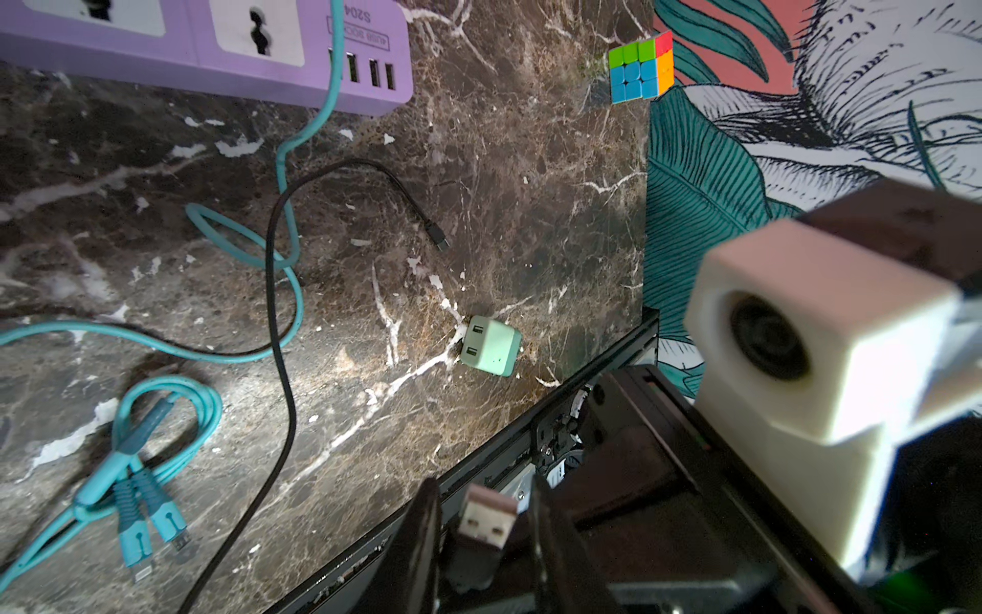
**Question:** How far should the jaws open to grab the green charger block? Tell me briefly.
**Answer:** Approximately 4.9 cm.

**Question:** Checking: how far is the USB plug from my camera right now? Tell me briefly.
**Answer:** The camera is 8.4 cm from the USB plug.

**Question:** Measure the purple power strip @ column 212, row 69 to the USB plug @ column 486, row 519, straight line. Tell me briefly.
**Answer:** My estimate is 18.1 cm.

